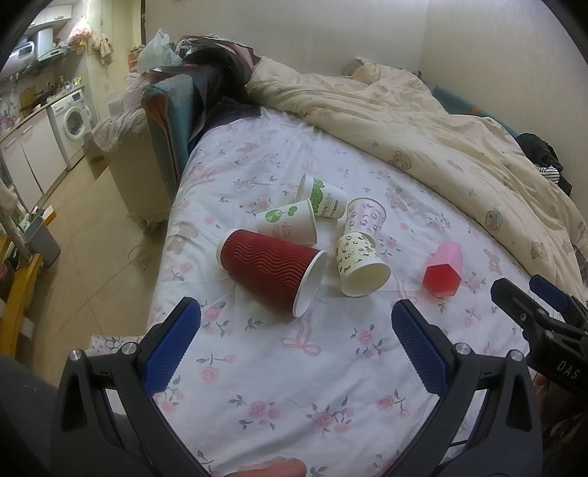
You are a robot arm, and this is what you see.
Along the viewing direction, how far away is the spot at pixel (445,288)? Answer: 11.5 inches
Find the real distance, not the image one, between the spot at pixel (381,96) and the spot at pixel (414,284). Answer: 41.2 inches
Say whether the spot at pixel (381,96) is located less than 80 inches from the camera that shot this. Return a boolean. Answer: True
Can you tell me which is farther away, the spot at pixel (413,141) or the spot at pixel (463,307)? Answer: The spot at pixel (413,141)
